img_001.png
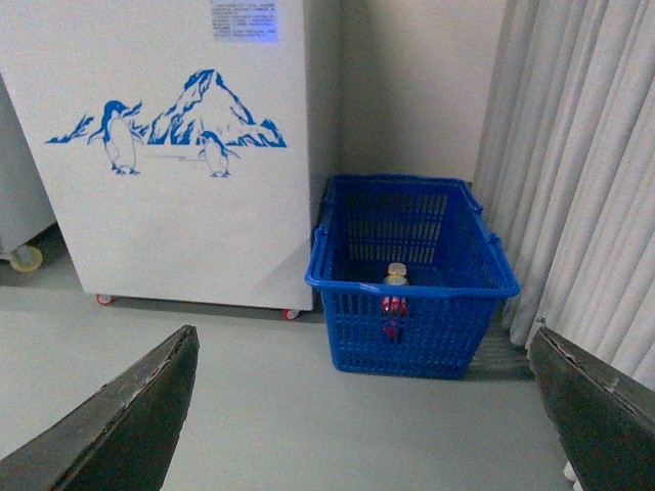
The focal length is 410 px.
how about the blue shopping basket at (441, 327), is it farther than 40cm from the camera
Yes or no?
Yes

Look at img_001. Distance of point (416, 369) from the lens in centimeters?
78.4cm

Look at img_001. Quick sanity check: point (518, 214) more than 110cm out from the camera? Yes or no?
No

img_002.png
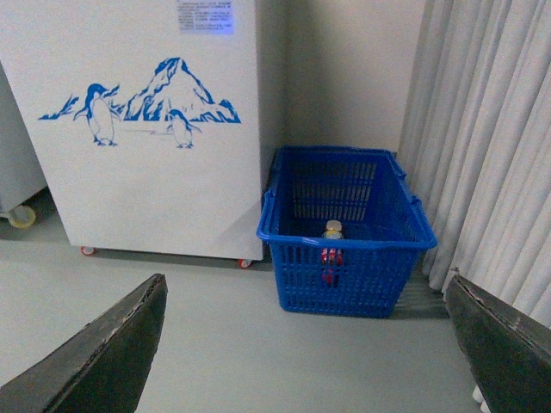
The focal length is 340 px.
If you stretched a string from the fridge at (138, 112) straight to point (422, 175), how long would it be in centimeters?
71.5cm

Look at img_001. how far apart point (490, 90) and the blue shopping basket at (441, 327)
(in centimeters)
65.4cm

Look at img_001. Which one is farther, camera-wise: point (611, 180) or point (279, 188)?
Point (279, 188)

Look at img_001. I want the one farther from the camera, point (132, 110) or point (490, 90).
Point (490, 90)

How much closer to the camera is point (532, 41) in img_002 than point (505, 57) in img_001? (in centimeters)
40.0cm

